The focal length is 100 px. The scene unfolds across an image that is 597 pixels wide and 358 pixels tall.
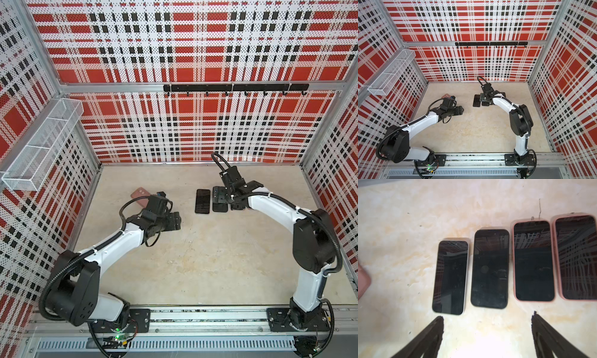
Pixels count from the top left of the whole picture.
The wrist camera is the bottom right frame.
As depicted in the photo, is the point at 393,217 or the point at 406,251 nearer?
the point at 406,251

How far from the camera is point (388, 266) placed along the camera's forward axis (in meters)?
0.273

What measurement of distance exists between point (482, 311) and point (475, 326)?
0.103 feet

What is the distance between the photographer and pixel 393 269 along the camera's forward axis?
0.879 feet

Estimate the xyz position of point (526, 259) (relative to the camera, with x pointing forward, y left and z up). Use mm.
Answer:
(187, -96, 17)

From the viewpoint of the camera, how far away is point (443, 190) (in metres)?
0.263

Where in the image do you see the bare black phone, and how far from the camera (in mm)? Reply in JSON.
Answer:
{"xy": [490, 268], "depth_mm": 204}

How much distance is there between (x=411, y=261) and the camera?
0.259 m

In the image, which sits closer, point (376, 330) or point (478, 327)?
point (478, 327)

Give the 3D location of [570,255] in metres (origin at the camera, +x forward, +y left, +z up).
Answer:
(0.167, -0.172, 0.021)

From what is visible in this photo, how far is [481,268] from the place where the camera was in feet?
0.683

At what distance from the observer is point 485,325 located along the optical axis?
0.660ft

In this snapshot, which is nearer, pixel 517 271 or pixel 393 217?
pixel 517 271

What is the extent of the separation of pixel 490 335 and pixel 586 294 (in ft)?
0.613

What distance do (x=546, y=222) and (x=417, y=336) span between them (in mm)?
244

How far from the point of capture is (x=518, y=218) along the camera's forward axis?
0.686ft

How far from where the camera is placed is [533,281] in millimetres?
179

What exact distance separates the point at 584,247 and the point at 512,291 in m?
0.151
